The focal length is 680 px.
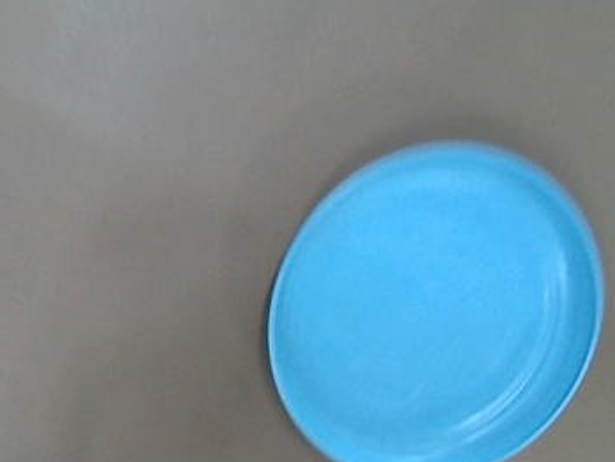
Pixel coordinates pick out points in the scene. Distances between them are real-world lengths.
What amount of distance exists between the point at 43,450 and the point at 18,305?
0.090 m

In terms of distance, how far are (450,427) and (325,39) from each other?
244 millimetres

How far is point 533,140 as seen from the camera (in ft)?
1.372

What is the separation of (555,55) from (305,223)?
0.557 ft

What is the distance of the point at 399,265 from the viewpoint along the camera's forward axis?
40.8 cm

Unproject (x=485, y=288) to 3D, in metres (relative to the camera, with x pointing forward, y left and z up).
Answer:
(0.421, -0.105, -0.035)

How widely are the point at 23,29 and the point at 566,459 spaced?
42.2 centimetres

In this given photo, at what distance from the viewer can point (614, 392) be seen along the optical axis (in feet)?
1.500

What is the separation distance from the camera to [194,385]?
396 mm

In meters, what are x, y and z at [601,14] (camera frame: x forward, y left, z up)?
(0.416, -0.163, 0.120)

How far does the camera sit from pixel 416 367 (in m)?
0.420

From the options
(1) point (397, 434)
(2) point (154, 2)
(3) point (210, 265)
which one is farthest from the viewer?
(1) point (397, 434)

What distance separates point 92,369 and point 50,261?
6.8 cm

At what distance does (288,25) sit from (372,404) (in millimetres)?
225

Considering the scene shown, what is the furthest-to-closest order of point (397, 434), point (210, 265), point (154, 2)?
1. point (397, 434)
2. point (210, 265)
3. point (154, 2)

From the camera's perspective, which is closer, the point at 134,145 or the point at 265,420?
the point at 134,145

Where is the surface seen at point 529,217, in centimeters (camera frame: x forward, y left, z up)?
(41.3, -12.7, 0.6)

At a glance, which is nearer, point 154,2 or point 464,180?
point 154,2

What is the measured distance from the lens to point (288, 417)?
41.1 cm

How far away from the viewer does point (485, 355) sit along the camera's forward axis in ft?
1.402

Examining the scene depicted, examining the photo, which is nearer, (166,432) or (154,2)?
(154,2)

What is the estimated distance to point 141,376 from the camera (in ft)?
1.272

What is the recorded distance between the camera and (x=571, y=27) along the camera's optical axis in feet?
1.355
